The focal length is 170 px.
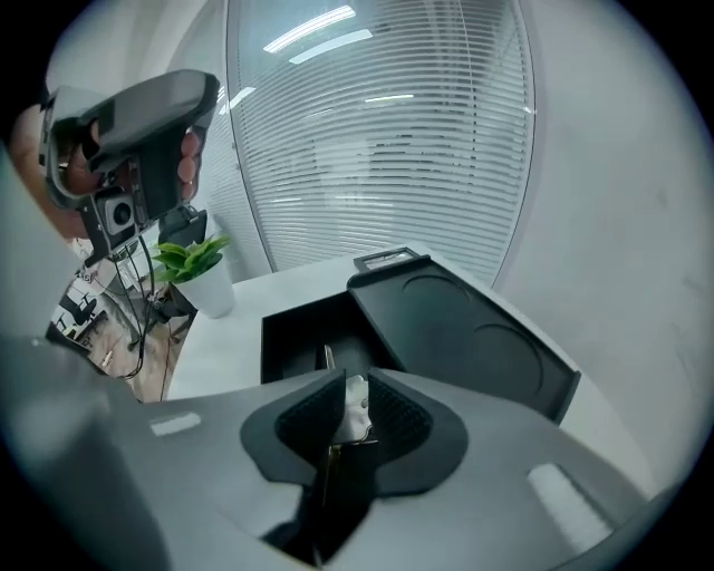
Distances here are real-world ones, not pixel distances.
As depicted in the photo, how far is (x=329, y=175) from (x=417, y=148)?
0.339m

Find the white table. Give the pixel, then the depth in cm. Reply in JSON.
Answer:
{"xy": [224, 358], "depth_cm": 24.8}

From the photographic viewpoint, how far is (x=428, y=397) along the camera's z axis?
6.4 centimetres

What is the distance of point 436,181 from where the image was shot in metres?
0.451

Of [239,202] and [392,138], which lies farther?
[239,202]

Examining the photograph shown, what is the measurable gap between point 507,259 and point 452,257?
0.194m

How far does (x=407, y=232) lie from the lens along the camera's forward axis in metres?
0.596

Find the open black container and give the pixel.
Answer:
[292, 336]

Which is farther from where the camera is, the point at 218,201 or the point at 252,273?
the point at 252,273

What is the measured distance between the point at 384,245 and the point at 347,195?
0.811 feet

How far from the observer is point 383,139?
1.447 ft

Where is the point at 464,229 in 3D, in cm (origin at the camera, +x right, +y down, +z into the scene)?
(35.6, -17.5, 49.3)

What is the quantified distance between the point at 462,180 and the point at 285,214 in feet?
2.620

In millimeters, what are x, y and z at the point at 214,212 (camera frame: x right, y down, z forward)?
(-1147, -559, 1064)

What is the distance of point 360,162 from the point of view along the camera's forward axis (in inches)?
20.27

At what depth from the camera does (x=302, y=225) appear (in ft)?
2.628

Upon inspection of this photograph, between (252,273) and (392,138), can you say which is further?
(252,273)

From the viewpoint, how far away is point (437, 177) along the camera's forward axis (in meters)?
0.444

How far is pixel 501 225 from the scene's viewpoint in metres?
0.419
